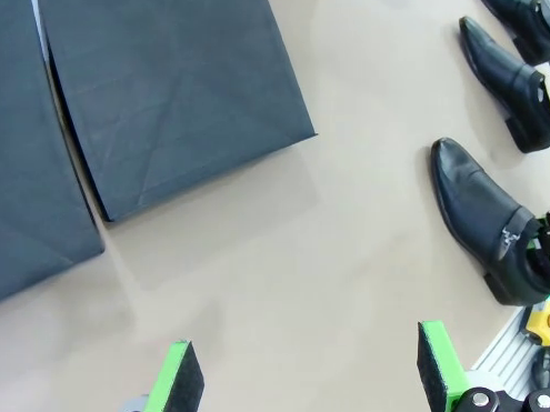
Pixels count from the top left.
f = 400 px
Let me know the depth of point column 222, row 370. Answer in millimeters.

around 373 mm

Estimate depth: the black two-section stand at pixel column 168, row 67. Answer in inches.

around 13.0 in

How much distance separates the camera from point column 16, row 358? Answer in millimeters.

around 302 mm

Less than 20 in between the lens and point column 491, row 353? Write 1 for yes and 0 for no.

0

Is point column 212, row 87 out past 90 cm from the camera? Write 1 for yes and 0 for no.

0

